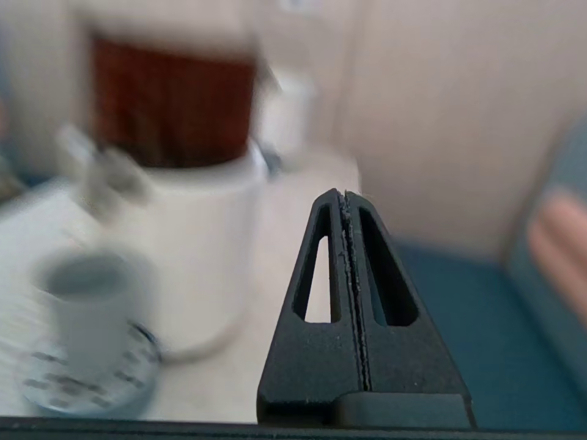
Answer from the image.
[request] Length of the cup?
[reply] 11.4 cm.
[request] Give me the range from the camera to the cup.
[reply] 37.4 cm.
